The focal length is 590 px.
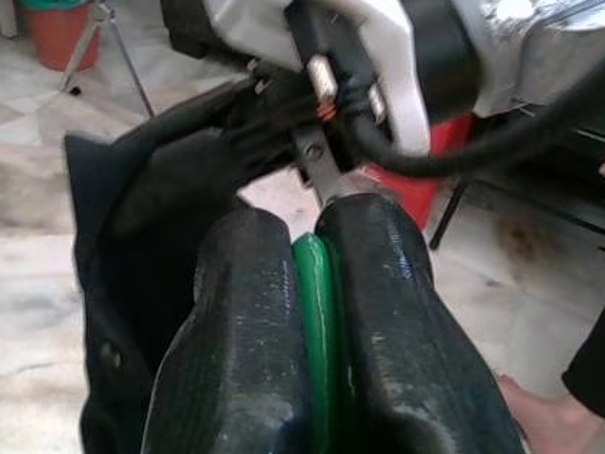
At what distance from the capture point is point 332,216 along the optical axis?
0.09 meters

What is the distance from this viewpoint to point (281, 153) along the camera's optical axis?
0.579 ft

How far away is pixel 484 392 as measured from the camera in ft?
0.21

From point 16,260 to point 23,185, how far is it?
0.24 m

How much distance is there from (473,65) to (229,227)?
135mm

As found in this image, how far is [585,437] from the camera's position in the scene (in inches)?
40.19

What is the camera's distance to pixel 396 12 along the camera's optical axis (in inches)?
6.33

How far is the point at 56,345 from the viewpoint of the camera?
104.4 centimetres

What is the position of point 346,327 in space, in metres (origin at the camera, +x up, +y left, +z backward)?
(-0.011, -0.005, -0.068)

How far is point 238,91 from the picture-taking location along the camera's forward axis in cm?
18.2

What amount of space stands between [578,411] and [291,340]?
110.2 cm

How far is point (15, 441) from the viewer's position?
2.999 ft

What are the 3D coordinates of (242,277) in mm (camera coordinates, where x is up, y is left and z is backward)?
(-6, 7, -70)

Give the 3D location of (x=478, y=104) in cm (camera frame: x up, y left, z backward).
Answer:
(4.2, -6.0, -20.1)

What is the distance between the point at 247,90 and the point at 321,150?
0.03 metres

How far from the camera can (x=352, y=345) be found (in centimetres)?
6.5

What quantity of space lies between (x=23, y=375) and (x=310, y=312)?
1.07m
